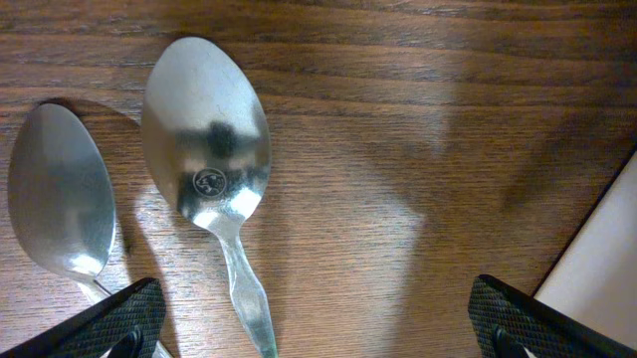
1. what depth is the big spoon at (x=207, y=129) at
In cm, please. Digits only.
7.4
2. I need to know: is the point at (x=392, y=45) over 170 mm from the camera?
no
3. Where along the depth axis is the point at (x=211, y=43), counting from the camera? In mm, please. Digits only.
70
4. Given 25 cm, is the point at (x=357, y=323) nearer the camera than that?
yes
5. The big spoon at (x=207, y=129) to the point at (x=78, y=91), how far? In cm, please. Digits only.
3.2
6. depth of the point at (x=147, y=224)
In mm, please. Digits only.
98
